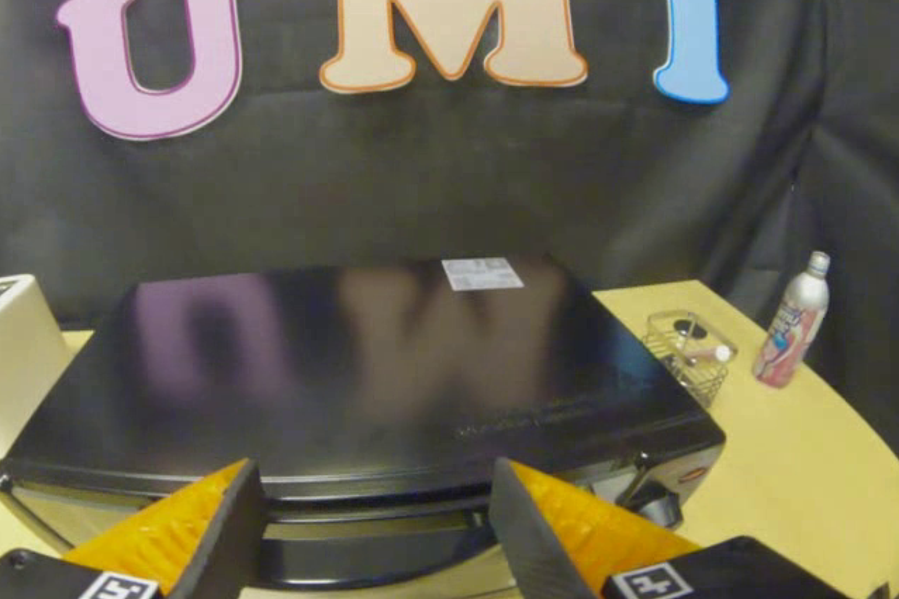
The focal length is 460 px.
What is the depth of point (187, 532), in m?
0.097
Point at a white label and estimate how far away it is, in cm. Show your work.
Position in the image: (476, 274)
Opposite edges: (448, 275), (516, 272)
Size in the image = √((516 − 448)² + (275 − 272)²) = 68 px
Actual size ≈ 5.1 cm
Depth = focal length × actual size / size in the image = 460 × 5.1 / 68 = 34.5 cm
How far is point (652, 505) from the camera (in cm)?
18.1
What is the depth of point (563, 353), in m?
0.238
